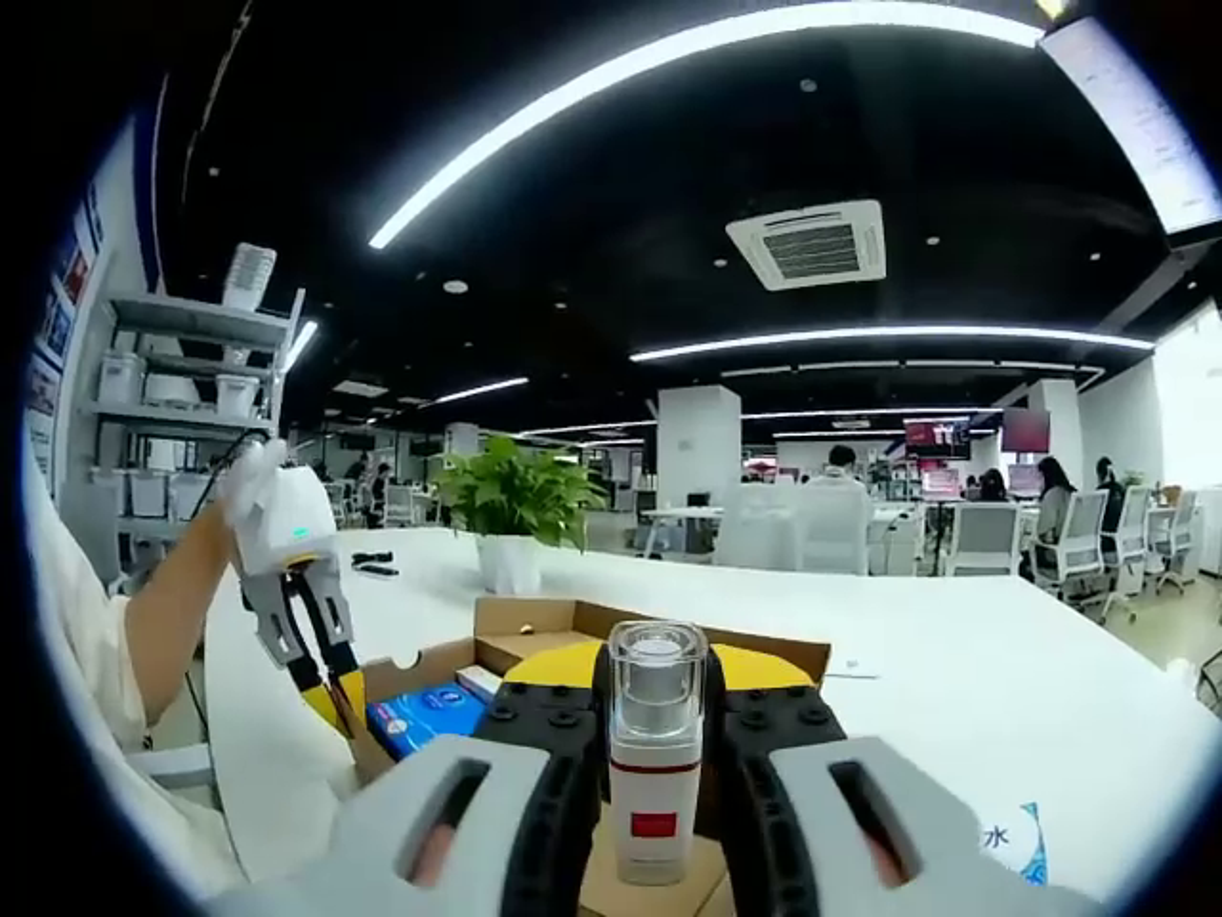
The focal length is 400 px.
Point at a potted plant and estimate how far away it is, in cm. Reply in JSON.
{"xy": [512, 499], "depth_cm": 77.4}
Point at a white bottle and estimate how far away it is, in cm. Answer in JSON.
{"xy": [653, 774], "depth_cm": 9.0}
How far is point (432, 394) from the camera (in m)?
4.94
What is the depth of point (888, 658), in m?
0.44
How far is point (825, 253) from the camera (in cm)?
215.6
